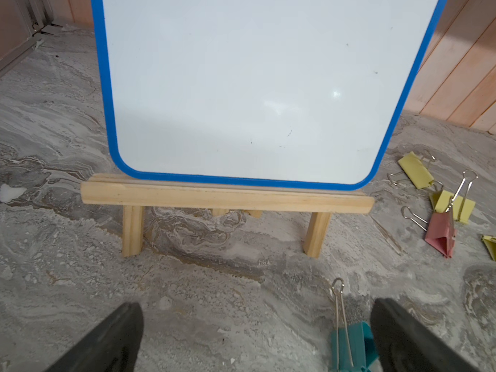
1. Tapping the teal clip seen at (351,343) on its left edge sends it which way, away from the centre or toward the centre of the image?
away from the centre
2. Would a gripper nudging the teal clip seen at (351,343) straight to the image's vertical midline push it right or left?
left
